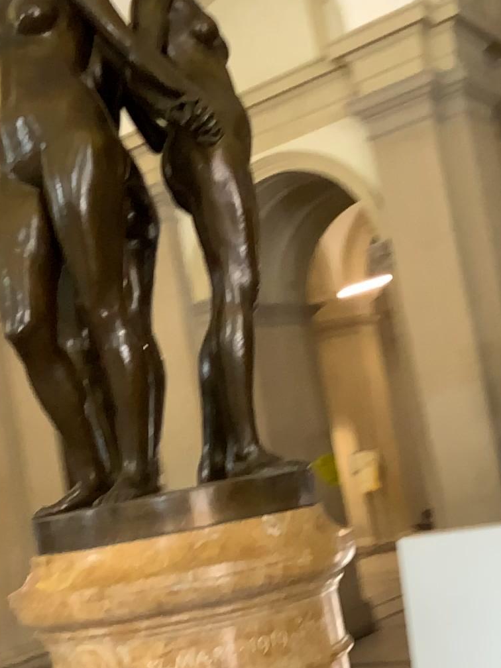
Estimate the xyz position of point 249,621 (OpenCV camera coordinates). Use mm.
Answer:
(-2, 397, 1454)

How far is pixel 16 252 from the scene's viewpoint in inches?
61.7

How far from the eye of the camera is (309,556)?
150cm

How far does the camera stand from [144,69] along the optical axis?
1.59m

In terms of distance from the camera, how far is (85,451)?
1635 mm

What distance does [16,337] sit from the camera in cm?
160

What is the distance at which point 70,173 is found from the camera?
5.01 feet

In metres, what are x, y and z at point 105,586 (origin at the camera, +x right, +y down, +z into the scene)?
(-0.20, 0.34, 1.44)

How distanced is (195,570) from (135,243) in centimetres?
61

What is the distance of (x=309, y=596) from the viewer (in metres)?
1.50

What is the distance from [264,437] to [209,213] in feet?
1.24

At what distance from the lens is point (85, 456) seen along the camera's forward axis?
1633 millimetres

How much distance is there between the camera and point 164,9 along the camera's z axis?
68.4 inches

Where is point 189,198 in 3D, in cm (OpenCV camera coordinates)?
(-9, -21, 166)
